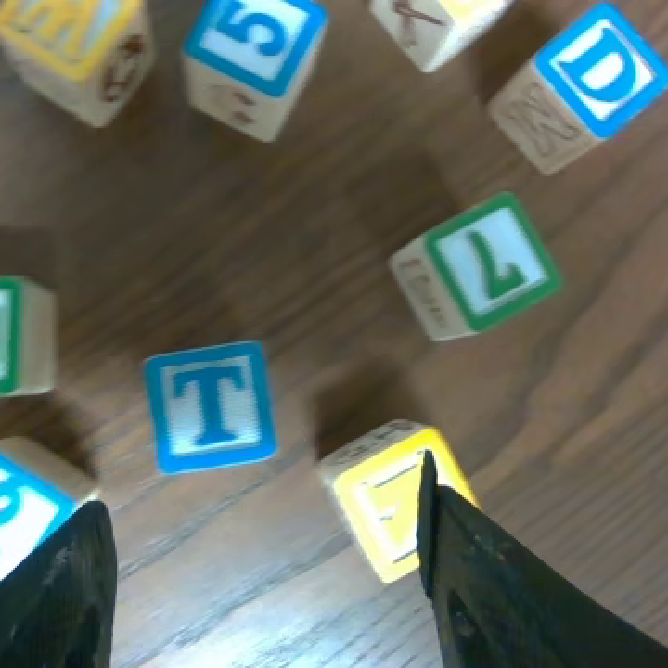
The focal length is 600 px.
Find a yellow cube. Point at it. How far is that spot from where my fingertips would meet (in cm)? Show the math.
Where the fingertips would meet: at (254, 551), depth ≈ 9.5 cm
Yellow cube: at (370, 472), depth ≈ 15.2 cm
Forward = object depth − fingertip depth = 15.2 − 9.5 = 5.7 cm
Right of the fingertips ≈ 2.9 cm
Down from the fingertips ≈ 0.1 cm
Straight-line distance = √(forward² + right² + down²) = √(5.7² + 2.9² + 0.1²) = 6.4 cm
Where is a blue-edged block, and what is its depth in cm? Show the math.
Position in the image: (206, 383)
Opposite edges: (152, 416), (270, 399)
Apparent span = √((270 − 152)² + (416 − 399)²) = 119 px
Actual span ≈ 3.0 cm
Depth = focal length × actual span / apparent span = 600 × 3.0 / 119 = 15.1 cm
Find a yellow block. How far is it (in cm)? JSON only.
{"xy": [62, 30], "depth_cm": 15.8}
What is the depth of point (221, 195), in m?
0.19
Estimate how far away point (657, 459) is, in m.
0.19
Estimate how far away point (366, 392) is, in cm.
18.5
